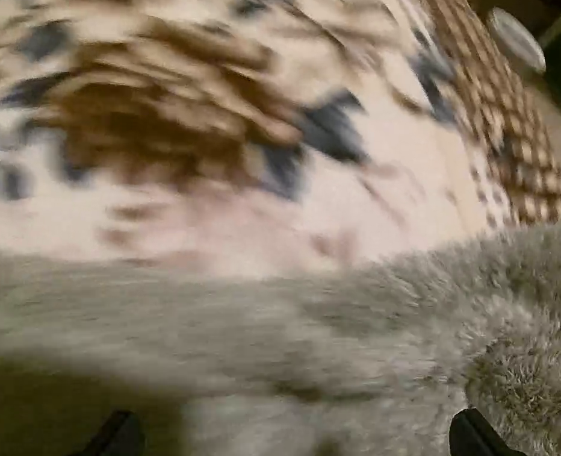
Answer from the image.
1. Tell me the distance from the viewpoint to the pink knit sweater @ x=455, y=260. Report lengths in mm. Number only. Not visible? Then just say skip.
skip
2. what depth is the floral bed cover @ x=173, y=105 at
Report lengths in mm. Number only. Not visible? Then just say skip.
190
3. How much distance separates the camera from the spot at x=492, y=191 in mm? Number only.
237
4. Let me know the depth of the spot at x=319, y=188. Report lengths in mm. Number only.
198
